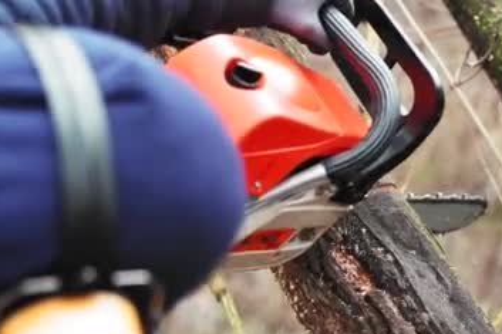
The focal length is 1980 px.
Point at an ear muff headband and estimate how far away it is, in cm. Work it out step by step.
Position in the image: (78, 151)
Edges: (56, 29), (98, 273)
Size in pixels = √((98 - 56)² + (273 - 29)²) = 248 px
Actual size ≈ 14.4 cm
Distance from the camera = focal length · actual size / size in pixels = 1980 · 14.4 / 248 = 115.0 cm
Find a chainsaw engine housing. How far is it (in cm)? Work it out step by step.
Position in the image: (273, 134)
Edges: (242, 37), (307, 245)
Size in pixels = √((307 - 242)² + (245 - 37)²) = 218 px
Actual size ≈ 18.2 cm
Distance from the camera = focal length · actual size / size in pixels = 1980 · 18.2 / 218 = 165.3 cm
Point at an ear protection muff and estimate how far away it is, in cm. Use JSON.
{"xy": [87, 296], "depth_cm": 117.6}
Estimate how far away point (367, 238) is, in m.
1.956
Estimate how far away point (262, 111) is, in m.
1.622
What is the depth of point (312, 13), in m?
1.752
